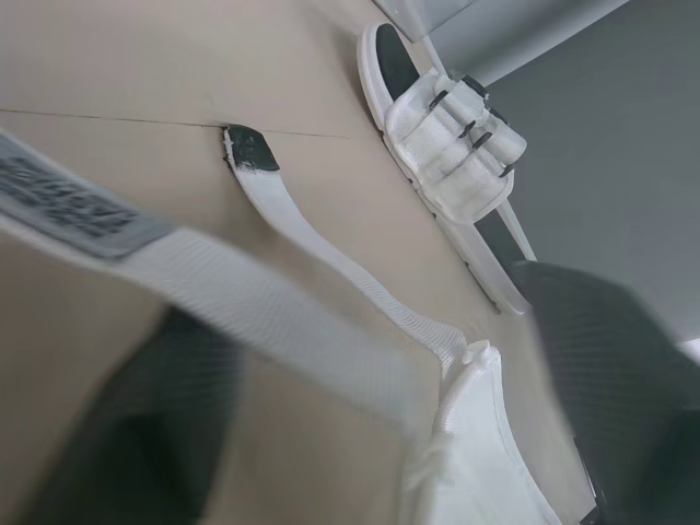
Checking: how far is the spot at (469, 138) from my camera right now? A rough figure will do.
about 30 centimetres
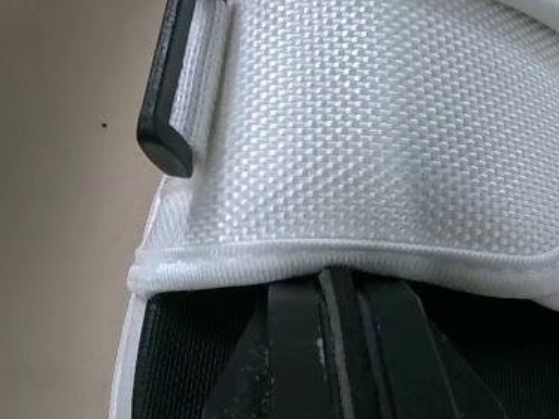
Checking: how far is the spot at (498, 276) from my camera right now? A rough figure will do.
about 9 centimetres
